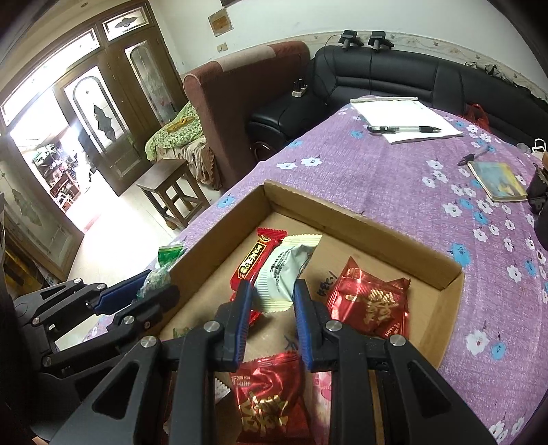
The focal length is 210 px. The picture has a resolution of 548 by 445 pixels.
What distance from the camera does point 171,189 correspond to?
1.560 m

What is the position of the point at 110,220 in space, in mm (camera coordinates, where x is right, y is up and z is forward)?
(-1861, 111, 1891)

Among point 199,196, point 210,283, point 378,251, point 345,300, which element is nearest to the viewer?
point 345,300

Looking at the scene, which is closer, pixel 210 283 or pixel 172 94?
pixel 210 283

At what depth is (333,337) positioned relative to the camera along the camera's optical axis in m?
0.071

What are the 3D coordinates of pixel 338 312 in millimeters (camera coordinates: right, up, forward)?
(44, -55, 129)

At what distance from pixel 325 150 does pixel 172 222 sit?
134.0 cm

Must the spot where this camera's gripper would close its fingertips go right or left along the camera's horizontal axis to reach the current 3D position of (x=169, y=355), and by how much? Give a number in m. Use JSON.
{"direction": "left", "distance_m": 0.041}

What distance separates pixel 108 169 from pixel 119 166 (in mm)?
172

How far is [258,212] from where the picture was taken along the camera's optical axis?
21.8cm

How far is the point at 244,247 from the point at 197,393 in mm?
168

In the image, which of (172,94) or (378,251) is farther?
(172,94)

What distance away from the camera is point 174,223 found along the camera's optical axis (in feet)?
4.690

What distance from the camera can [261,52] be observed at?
93.9 cm

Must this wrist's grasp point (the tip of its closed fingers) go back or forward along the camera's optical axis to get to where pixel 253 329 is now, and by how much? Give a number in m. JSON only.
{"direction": "forward", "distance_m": 0.024}

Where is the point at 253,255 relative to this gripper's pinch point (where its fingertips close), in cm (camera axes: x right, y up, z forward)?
(-1.7, 1.5, 4.9)

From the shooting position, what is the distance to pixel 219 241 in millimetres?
194

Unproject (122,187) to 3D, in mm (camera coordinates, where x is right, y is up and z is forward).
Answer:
(-2047, 588, 2288)

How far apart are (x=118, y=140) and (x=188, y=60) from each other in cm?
140.9

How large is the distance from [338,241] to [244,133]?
117.6 centimetres

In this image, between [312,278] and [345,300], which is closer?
[345,300]

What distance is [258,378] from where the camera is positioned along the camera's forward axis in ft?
0.375

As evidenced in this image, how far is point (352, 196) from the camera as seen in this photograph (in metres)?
0.214

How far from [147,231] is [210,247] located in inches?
66.55

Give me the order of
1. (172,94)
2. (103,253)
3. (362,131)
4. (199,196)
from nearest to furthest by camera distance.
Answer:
(362,131)
(199,196)
(103,253)
(172,94)

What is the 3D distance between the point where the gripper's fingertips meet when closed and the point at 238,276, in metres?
0.054

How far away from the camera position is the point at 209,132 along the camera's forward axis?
1095mm
